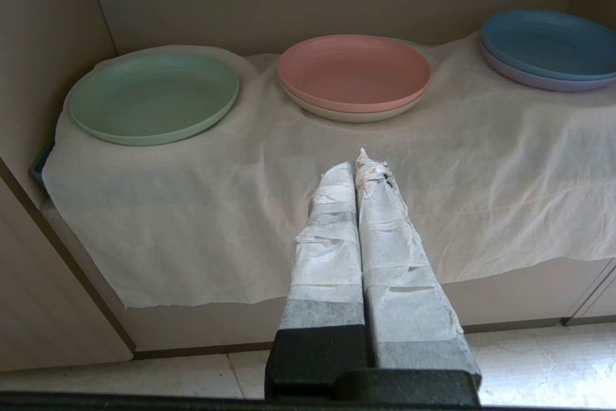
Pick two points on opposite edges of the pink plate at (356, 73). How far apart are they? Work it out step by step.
True size ≈ 18.5 cm
Endpoints: (278, 73), (430, 73)
Size in the image = 430 − 278 = 152 px
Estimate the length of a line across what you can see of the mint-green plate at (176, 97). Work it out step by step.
True size ≈ 19.7 cm
Endpoints: (69, 107), (237, 92)
Size in the image = √((237 − 69)² + (107 − 92)²) = 169 px
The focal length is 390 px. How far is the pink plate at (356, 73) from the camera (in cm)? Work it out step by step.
Depth = focal length × true size ÷ size in the image = 390 × 18.5 ÷ 152 = 47.5 cm
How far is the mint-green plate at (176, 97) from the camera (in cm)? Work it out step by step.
Depth = focal length × true size ÷ size in the image = 390 × 19.7 ÷ 169 = 45.5 cm
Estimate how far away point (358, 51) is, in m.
0.555
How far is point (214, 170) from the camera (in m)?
0.424
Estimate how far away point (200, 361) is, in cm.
71.3
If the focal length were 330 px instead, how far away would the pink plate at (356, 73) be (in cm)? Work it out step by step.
Depth = focal length × true size ÷ size in the image = 330 × 18.5 ÷ 152 = 40.2 cm
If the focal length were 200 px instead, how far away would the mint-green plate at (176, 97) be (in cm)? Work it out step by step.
Depth = focal length × true size ÷ size in the image = 200 × 19.7 ÷ 169 = 23.3 cm
